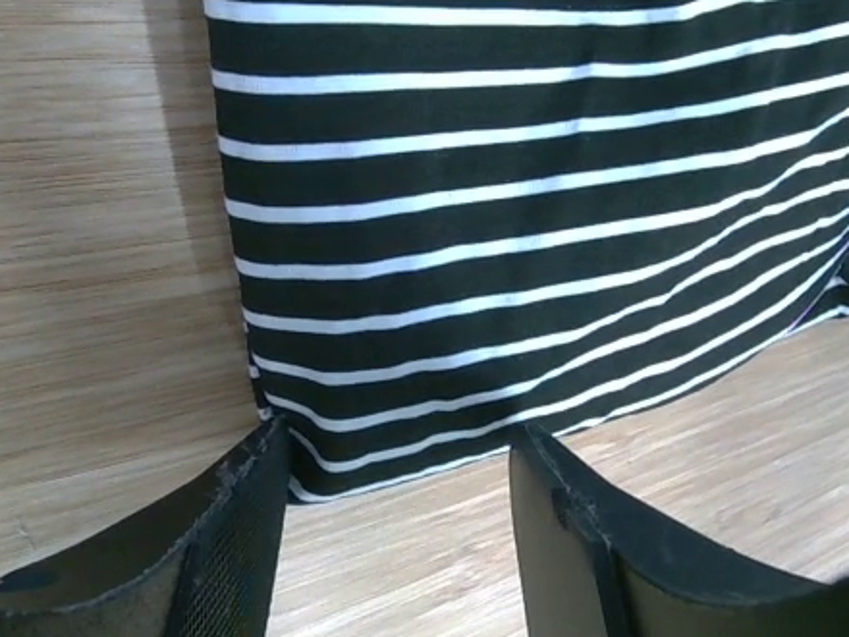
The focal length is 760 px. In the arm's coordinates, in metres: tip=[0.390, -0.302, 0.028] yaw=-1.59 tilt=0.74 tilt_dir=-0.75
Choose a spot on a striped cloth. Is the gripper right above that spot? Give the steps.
Striped cloth: pixel (564, 134)
Where the gripper would land: (393, 428)
Error right in the picture ~ 0.033 m
Error up in the picture ~ 0.057 m
Picture right, in the arm's axes = (cos(yaw), sin(yaw)) = (cos(-1.59), sin(-1.59)) = (-0.019, -1.000)
Picture up, in the arm's axes = (-sin(yaw), cos(yaw)) = (1.000, -0.019)
Move = error right * picture right + error up * picture up = 0.033 * (-0.019, -1.000) + 0.057 * (1.000, -0.019) = (0.056, -0.034) m
New position = tip + move = (0.390, -0.302) + (0.056, -0.034) = (0.446, -0.336) m
Length of the move = sqrt(0.056**2 + (-0.034)**2) = 0.066 m
Lined up (within 0.02 m)? 0.066 >= 0.02, so no
